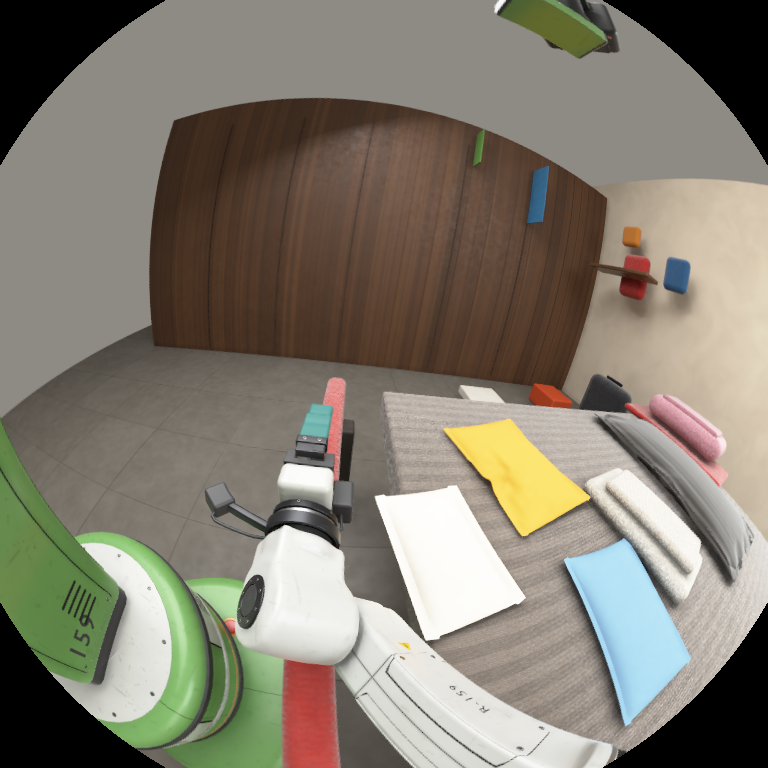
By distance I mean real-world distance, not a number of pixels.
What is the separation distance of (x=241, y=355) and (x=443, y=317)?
1898 mm

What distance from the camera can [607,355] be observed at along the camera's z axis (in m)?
2.096

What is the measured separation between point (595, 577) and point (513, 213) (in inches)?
104.22

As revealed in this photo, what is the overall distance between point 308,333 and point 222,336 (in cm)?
87.0

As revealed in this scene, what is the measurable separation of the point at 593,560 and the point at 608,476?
0.312m

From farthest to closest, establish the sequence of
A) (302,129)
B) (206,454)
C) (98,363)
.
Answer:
(98,363), (302,129), (206,454)

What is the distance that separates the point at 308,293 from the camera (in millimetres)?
2116

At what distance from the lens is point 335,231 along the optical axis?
190.9 cm

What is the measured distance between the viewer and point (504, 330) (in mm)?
2399

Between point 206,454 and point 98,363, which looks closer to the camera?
point 206,454

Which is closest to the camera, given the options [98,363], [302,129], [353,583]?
[353,583]

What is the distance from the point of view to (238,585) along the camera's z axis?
16.68 inches

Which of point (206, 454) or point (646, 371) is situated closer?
point (206, 454)

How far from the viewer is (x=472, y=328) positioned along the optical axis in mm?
2379

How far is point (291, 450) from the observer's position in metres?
0.247

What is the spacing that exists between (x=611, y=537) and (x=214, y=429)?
1723 millimetres

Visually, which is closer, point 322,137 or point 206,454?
point 206,454

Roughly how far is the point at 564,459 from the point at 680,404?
117.4 centimetres

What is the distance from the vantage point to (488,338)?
243.5cm

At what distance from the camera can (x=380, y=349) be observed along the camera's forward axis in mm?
2397

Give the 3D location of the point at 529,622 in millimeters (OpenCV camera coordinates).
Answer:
(226, 371, 250)

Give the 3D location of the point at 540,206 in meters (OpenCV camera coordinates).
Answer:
(1.387, -1.573, 1.703)

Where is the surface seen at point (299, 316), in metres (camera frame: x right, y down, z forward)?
(-0.738, -0.589, 2.195)
